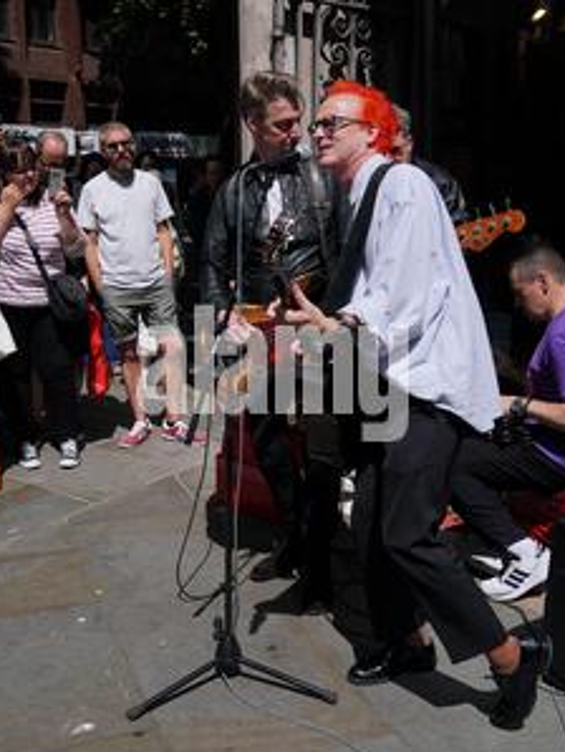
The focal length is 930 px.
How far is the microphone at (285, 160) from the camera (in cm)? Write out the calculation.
Opposite edges: (260, 166), (305, 153)
Real span across the view ~ 18.0 cm
Span in pixels = sqrt((305 - 260)**2 + (166 - 153)**2) = 47 px
Depth = focal length * real span / span in pixels = 930 * 18.0 / 47 = 356.2 cm
